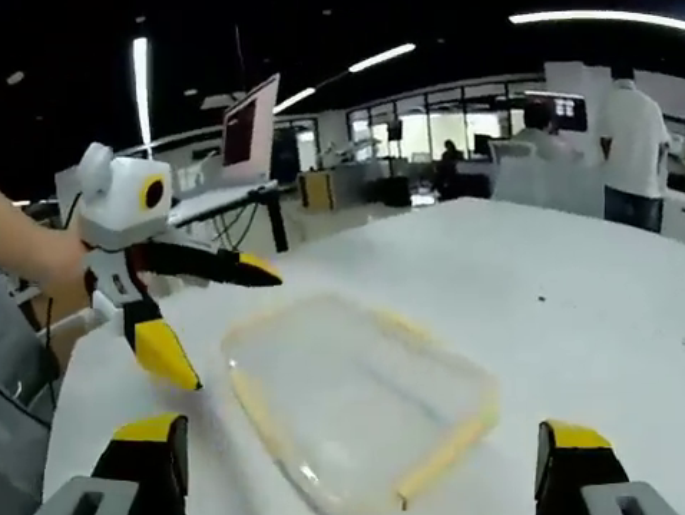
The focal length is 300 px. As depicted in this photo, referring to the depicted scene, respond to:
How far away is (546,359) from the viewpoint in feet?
0.74

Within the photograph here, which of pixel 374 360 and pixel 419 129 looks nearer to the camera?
pixel 374 360

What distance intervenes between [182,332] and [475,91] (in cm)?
501.8

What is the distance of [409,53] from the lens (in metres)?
4.15

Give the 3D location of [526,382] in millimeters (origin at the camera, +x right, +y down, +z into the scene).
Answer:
(156, 102, 206)

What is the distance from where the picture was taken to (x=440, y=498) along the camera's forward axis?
132mm

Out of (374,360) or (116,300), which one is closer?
(116,300)

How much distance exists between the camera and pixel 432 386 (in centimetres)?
22.9

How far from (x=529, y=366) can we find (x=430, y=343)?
0.336 ft

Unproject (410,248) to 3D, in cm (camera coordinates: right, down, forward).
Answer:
(13.0, -1.8, 57.1)

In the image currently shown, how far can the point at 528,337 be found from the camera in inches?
10.28

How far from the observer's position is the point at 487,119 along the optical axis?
388.8 centimetres

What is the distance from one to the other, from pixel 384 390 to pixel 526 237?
19.78 inches

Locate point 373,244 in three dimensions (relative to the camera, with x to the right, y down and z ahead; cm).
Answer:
(6.4, -2.7, 62.9)

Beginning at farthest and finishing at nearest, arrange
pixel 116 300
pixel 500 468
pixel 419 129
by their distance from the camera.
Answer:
pixel 419 129
pixel 116 300
pixel 500 468

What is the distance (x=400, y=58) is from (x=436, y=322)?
545.6cm

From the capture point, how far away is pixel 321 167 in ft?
18.26

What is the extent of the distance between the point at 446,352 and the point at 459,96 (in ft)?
16.36

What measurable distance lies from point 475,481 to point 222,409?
213mm

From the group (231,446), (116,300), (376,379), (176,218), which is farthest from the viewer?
(176,218)

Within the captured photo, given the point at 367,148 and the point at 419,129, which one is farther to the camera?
the point at 367,148

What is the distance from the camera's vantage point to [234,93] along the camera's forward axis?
4.46m

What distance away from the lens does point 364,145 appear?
526.5 cm
